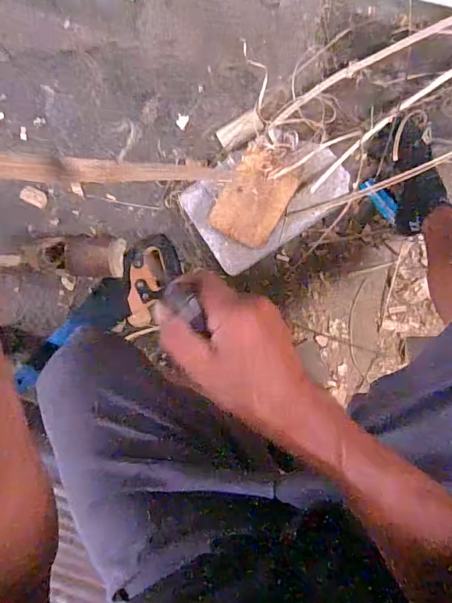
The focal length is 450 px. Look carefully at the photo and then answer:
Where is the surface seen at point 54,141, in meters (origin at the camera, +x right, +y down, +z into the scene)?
(-0.377, -0.357, 1.034)

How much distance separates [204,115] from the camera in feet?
3.165

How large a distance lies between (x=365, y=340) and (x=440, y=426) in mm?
444

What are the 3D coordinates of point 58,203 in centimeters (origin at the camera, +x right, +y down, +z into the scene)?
(-36.1, -21.7, 102.4)

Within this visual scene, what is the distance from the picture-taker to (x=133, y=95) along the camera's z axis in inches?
39.19

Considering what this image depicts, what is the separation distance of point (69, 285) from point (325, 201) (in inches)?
23.03

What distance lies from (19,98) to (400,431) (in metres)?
1.038

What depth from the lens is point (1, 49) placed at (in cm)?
102.5

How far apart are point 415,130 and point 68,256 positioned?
78.1 centimetres

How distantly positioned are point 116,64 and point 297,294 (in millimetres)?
636

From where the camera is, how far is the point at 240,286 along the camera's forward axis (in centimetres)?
93.9

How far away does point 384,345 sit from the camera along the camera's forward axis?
2.990 ft

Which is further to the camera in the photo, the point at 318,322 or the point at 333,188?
the point at 318,322

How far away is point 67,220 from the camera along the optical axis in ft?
3.372

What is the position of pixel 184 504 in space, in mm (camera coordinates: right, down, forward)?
(-40, 208, 474)

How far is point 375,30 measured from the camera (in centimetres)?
87.5

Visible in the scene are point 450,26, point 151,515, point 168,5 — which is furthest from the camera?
point 168,5

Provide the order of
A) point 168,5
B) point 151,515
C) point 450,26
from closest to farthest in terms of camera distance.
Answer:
point 151,515, point 450,26, point 168,5

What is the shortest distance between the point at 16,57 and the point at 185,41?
1.247ft

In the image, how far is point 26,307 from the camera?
1021mm

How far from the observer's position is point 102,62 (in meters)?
0.996

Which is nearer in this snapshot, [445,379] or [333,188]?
[445,379]

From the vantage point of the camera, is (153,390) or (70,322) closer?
(153,390)
